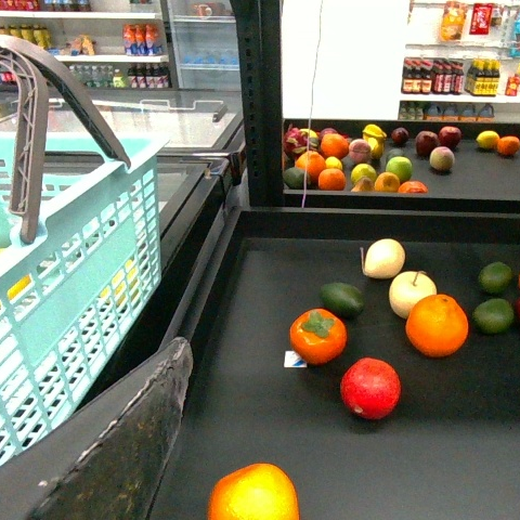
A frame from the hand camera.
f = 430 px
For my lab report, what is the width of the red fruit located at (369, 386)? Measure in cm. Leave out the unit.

7.9

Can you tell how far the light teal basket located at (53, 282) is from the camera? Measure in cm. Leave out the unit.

33.0

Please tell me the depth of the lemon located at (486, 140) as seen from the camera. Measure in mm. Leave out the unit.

1681

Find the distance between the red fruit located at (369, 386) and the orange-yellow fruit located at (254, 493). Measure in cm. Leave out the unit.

20.2

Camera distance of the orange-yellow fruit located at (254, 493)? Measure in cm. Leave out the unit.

43.1

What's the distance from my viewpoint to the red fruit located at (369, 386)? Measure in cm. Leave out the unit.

56.8

